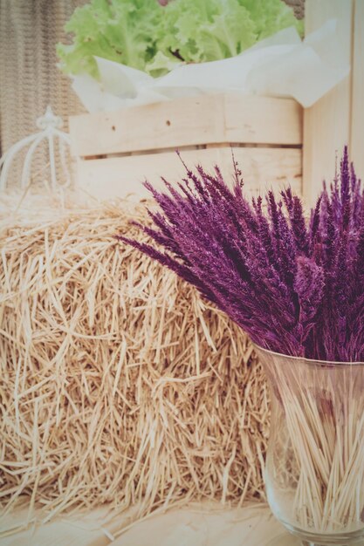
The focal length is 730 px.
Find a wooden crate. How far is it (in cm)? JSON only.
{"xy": [195, 139], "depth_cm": 107.0}
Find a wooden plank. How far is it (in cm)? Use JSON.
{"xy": [188, 124], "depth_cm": 107.8}
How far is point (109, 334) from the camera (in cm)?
89.3
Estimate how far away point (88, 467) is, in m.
0.918
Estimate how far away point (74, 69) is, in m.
1.231
